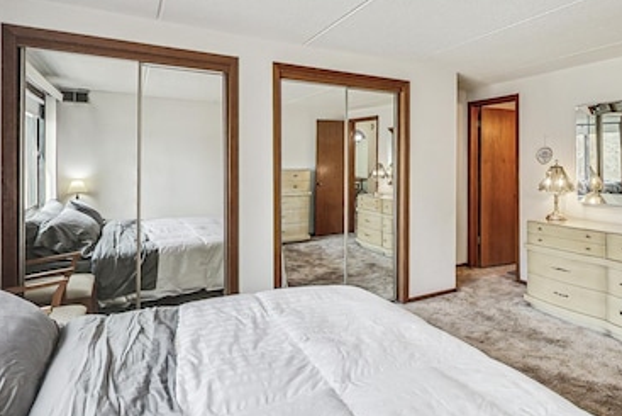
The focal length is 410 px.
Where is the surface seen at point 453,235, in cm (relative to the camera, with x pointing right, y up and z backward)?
(158, -28, -434)

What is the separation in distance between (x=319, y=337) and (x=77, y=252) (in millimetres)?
2181

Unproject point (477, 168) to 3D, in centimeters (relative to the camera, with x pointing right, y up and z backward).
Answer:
(224, 53, -515)

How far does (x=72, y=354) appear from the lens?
1.70 m

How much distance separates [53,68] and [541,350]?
13.2ft

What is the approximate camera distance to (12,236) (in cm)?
292

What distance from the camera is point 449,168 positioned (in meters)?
4.20

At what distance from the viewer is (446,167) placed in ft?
13.7

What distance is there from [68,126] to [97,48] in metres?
0.58

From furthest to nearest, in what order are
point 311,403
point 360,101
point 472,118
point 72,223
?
point 472,118 > point 360,101 > point 72,223 > point 311,403

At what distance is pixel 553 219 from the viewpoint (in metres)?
3.86

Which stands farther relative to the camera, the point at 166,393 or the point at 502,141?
the point at 502,141

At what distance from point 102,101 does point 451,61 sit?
307 centimetres

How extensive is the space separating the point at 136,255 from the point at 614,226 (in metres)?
4.08

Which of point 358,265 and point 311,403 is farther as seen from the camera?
point 358,265

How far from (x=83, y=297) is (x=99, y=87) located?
4.74 feet

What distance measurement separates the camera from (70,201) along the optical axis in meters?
3.15

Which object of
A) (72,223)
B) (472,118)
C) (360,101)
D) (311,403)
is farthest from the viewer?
(472,118)

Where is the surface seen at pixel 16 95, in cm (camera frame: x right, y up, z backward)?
(-181, 73, -281)

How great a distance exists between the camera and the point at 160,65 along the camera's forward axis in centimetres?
313

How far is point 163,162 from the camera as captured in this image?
326cm

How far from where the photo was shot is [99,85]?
310 centimetres

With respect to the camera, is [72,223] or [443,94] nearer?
[72,223]
